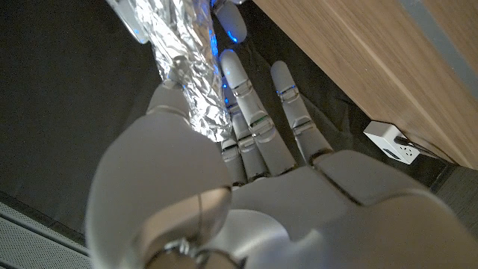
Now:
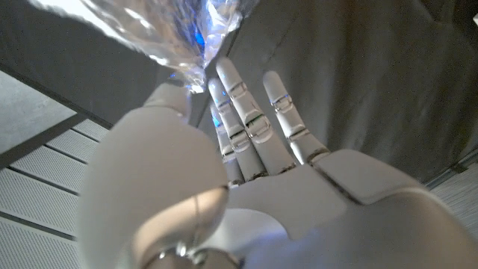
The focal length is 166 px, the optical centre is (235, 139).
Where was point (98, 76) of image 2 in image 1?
[40, 161]
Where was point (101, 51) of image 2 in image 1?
[51, 137]
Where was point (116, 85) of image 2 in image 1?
[60, 171]
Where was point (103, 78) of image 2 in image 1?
[45, 163]
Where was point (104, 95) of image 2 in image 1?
[41, 180]
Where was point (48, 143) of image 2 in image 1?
out of view
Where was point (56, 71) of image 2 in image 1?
out of view
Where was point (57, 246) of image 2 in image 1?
out of view
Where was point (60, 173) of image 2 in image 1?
out of view
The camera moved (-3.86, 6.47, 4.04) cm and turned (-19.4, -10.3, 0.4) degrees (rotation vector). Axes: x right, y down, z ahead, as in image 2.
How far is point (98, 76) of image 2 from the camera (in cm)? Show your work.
Match in image 1: (40, 161)
Lens distortion: small, but non-square pixels can throw off triangulation
Depth ≈ 51.8 cm
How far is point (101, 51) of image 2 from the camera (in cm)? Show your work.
Match in image 1: (51, 137)
Lens distortion: small, but non-square pixels can throw off triangulation
Depth ≈ 47.7 cm
